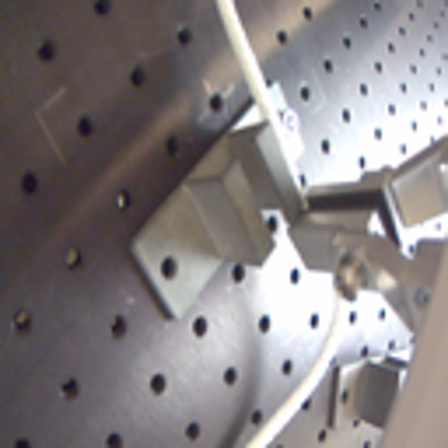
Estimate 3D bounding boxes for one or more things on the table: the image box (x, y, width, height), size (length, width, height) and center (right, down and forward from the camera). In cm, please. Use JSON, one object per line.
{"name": "metal angle bracket", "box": [133, 144, 140, 174], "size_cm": [4.7, 3.0, 2.8], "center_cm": [-0.5, 0.3, 13.5]}

